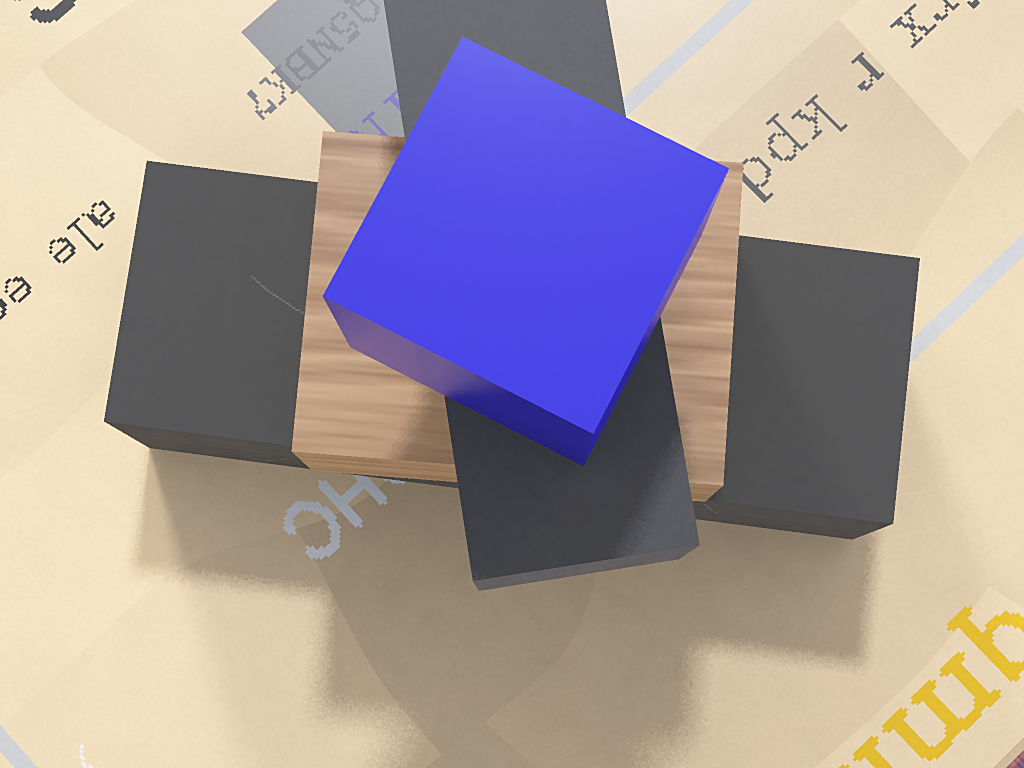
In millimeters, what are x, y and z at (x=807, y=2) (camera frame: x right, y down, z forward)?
(55, -71, 346)

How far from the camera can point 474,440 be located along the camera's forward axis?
237mm

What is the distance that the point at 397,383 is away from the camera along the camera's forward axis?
27.1 centimetres

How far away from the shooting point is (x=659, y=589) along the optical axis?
330 mm

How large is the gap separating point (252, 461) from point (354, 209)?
74 millimetres

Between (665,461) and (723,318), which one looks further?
(723,318)

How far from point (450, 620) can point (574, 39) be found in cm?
12.2

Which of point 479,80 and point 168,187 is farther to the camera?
point 168,187

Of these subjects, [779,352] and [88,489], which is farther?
[88,489]

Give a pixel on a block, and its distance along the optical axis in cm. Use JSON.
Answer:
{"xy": [522, 250], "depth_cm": 20.7}

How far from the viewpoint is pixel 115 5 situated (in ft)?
1.14

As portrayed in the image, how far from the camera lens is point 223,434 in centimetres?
29.7

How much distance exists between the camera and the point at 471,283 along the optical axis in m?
0.21

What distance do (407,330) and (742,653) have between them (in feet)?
0.47

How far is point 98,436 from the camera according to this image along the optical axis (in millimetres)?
334

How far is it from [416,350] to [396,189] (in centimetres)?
1.8

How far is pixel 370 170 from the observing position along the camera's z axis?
0.28 m

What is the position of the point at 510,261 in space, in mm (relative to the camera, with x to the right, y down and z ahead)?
(0, -14, 206)
